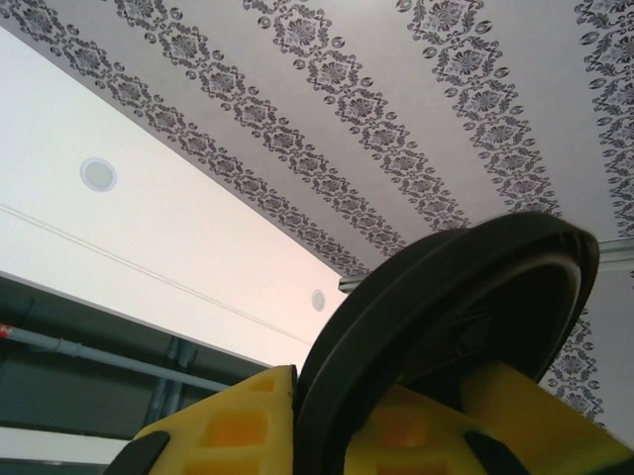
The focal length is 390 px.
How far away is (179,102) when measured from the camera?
21.82 inches

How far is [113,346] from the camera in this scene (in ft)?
6.266

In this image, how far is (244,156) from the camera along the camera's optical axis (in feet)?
2.089

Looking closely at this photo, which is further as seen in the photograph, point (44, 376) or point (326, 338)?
point (44, 376)

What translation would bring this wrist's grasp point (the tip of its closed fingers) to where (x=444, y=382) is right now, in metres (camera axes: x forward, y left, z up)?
(0.019, -0.036, -0.005)

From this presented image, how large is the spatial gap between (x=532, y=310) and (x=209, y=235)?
1.938 metres

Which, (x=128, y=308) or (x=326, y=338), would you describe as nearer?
(x=326, y=338)

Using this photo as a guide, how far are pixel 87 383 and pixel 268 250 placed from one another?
1.086 metres

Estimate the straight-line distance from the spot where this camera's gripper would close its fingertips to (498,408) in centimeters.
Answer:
4.9

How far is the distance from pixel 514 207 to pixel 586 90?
23.0 cm

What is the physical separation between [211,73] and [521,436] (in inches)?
20.35

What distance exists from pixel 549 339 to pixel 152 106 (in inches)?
23.64

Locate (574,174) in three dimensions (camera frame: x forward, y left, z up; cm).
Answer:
(53.4, -35.6, 9.3)

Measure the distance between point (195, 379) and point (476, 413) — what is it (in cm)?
229.6

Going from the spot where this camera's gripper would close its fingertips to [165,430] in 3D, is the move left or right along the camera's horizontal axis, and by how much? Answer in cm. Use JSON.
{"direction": "left", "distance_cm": 2.5}

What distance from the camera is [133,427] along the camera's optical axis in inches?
76.86

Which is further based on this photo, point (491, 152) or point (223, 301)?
point (223, 301)

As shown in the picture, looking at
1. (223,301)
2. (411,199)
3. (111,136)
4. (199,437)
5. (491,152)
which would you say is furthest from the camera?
(223,301)

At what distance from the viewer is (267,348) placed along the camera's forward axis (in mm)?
2227

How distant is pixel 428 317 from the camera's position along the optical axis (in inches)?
2.50

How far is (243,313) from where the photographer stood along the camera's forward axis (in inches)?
82.67

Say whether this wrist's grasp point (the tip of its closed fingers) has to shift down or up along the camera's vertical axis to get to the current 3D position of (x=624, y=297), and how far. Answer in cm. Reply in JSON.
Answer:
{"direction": "down", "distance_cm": 5.5}

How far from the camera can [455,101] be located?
466mm

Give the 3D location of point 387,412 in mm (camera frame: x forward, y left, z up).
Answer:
(70, -13, -31)

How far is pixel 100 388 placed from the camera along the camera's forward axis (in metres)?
1.843

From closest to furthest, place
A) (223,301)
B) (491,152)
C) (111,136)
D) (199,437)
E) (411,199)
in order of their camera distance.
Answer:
(199,437)
(491,152)
(411,199)
(111,136)
(223,301)

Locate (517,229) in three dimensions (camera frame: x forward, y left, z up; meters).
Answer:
(0.071, -0.037, 0.002)
